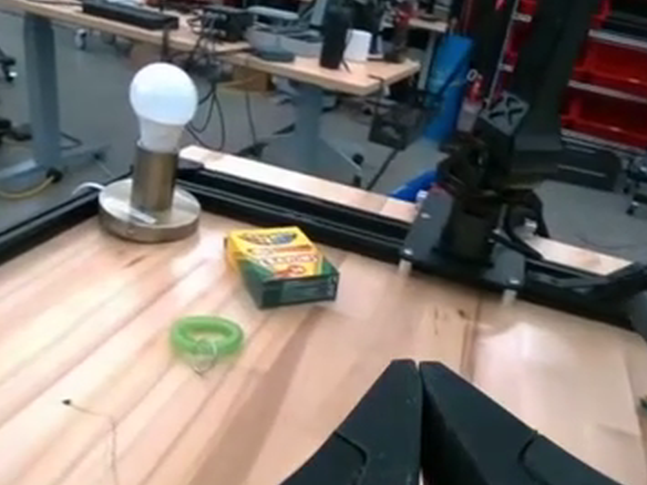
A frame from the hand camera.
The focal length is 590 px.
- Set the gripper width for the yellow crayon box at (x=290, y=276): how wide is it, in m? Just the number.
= 0.08
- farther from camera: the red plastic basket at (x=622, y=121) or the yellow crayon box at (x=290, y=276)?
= red plastic basket
